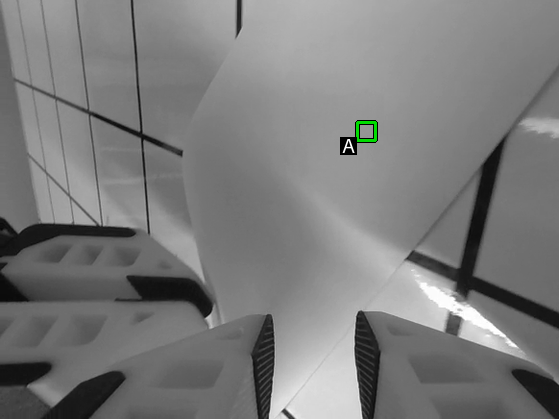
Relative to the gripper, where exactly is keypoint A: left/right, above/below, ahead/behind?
right 15 mm, then up 39 mm, then forward 38 mm
